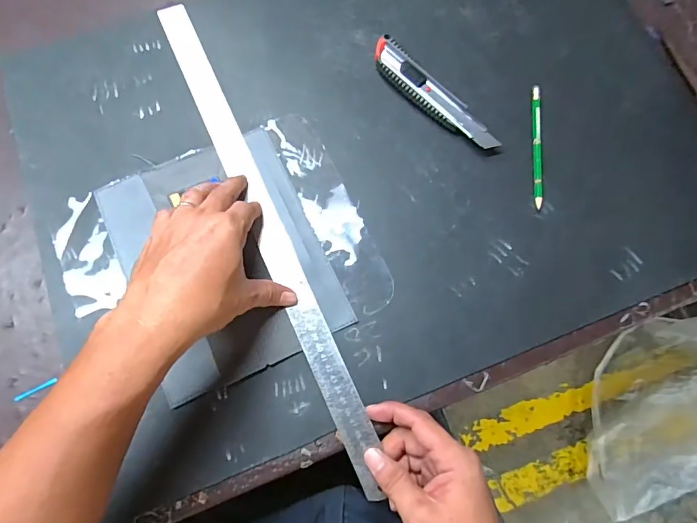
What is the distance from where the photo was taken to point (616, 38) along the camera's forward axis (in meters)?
0.492

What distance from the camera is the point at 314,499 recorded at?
0.418 m

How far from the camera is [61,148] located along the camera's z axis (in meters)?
0.431

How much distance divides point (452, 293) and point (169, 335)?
24.5 centimetres

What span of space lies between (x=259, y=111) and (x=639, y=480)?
117.8cm

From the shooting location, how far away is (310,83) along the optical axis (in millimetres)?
467

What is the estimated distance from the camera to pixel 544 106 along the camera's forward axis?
45.7cm

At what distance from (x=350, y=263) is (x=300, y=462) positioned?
17.8 cm

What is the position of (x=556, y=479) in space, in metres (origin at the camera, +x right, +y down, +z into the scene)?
(0.521, 0.546, 1.088)

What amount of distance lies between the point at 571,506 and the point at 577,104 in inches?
40.64

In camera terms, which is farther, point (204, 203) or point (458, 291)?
point (458, 291)

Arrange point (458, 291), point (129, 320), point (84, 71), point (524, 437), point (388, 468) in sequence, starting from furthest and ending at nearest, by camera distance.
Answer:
point (524, 437) → point (84, 71) → point (458, 291) → point (388, 468) → point (129, 320)

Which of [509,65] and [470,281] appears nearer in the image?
[470,281]

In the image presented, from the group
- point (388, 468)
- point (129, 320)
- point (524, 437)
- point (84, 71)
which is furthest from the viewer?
point (524, 437)

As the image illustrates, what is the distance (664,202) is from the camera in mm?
431

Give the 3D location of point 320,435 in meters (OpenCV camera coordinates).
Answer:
(-0.024, 0.148, 0.369)

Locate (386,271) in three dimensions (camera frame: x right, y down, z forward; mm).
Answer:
(36, 9, 405)

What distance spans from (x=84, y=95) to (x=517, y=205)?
1.489 ft

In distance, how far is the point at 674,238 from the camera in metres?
0.418

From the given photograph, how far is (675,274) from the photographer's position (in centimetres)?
41.1

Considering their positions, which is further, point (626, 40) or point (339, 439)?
point (626, 40)

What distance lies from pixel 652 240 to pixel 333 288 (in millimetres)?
308

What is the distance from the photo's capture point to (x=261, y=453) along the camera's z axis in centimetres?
36.5
